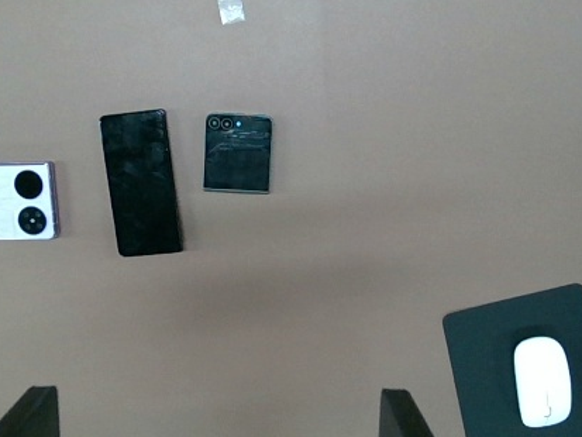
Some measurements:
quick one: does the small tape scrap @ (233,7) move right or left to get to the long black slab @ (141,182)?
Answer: Left.
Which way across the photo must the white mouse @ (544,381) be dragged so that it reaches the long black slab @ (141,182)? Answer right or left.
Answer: Left.
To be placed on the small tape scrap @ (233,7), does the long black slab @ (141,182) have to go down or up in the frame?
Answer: Up.
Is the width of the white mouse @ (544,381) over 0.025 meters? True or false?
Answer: True.
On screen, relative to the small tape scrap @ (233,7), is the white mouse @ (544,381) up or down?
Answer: Down.
